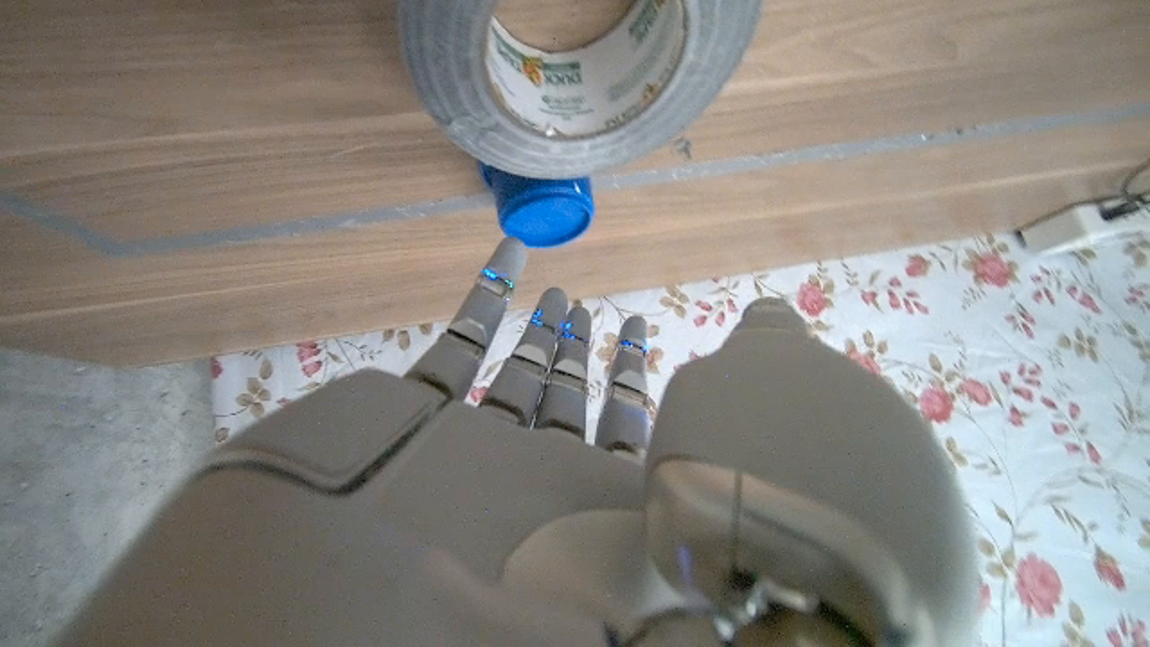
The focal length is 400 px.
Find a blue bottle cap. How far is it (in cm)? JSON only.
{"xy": [545, 205], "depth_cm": 25.0}
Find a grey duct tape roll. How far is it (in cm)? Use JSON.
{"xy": [565, 67], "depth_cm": 20.4}
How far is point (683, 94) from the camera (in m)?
0.176
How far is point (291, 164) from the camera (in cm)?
24.3
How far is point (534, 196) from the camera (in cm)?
24.2
